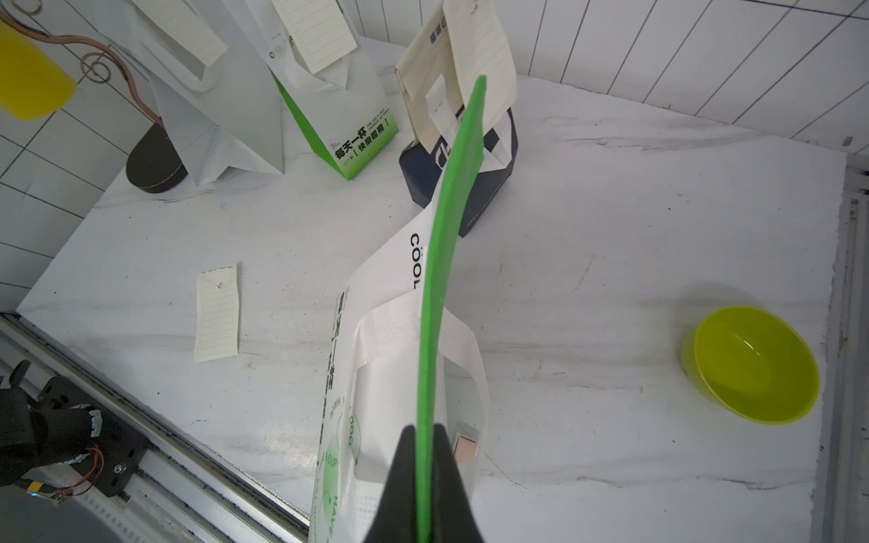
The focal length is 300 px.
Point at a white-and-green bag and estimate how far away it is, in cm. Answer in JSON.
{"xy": [436, 262], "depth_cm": 7.8}
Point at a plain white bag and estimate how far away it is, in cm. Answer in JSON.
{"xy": [221, 117], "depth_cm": 41.7}
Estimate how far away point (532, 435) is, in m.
0.366
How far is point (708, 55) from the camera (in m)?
0.406
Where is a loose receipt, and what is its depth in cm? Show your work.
Pixel: (216, 313)
Endpoints: (216, 359), (219, 268)
Size in the image = √((219 - 216)² + (359 - 268)²) = 91 px
Actual size ≈ 13.2 cm
Depth = focal length · actual size / size in the image = 300 · 13.2 / 91 = 43.5 cm
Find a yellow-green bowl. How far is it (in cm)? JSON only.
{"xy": [753, 364], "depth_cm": 34.9}
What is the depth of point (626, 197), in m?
0.442
